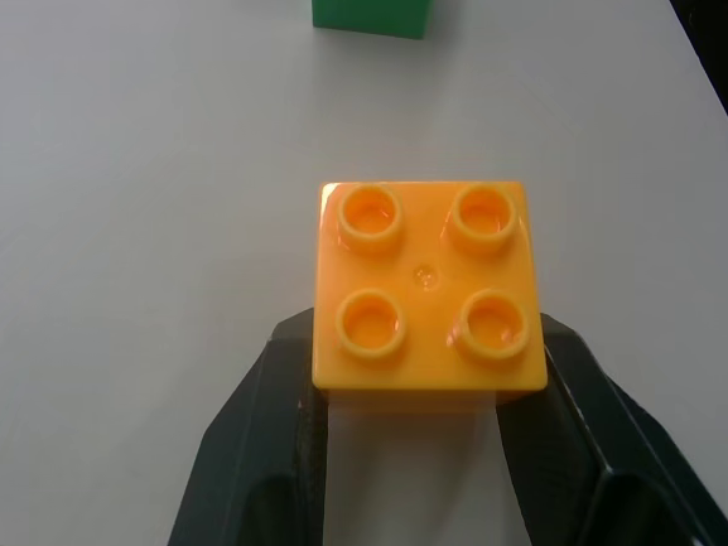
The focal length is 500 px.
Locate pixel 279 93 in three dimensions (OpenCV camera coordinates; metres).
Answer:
(-0.024, -0.052, 0.143)

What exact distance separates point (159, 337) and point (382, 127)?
80mm

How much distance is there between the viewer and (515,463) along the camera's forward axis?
0.081 meters

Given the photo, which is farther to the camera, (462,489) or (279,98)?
(279,98)

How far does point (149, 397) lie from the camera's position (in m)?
0.097

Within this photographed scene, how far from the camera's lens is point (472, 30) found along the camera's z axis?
152 mm

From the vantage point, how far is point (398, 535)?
8.7cm

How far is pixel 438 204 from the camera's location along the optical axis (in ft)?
0.263

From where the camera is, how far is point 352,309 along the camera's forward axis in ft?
0.233

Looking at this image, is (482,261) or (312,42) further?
(312,42)

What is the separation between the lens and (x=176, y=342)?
0.103m

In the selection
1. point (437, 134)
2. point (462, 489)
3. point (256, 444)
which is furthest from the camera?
point (437, 134)

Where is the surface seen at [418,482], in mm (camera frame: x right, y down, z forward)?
(10, 38, 90)

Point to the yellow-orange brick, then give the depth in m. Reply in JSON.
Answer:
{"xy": [427, 289], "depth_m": 0.075}

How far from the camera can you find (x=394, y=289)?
0.245 ft

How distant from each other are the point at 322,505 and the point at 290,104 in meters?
0.108
